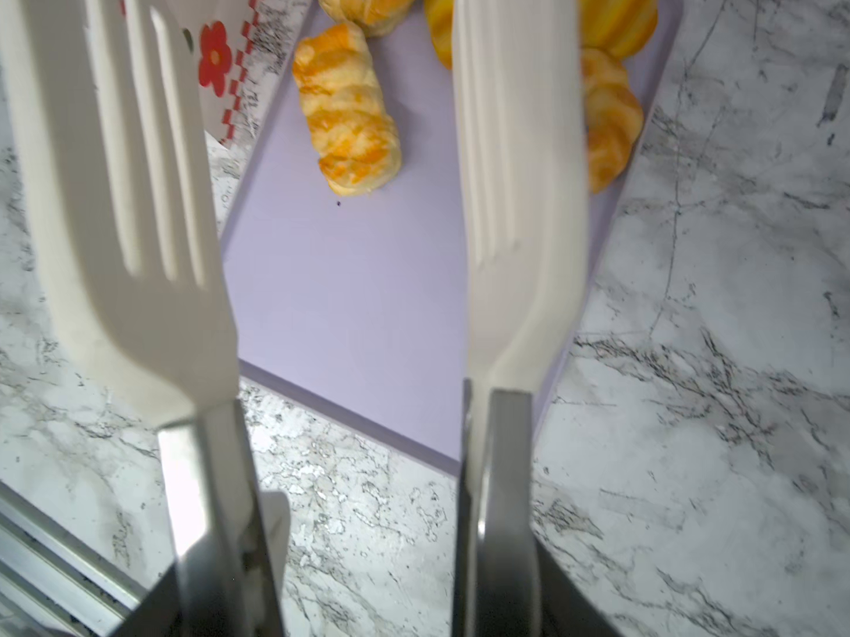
Q: how far sideways is the tray near (346,303) from the tool tip
1) right: 2.0 centimetres
2) left: 2.0 centimetres
A: 2
Q: What forward advance puts the fingertips level with the tray near (346,303)?
1) 6.0 centimetres
2) 20.1 centimetres
3) 11.0 centimetres
A: 2
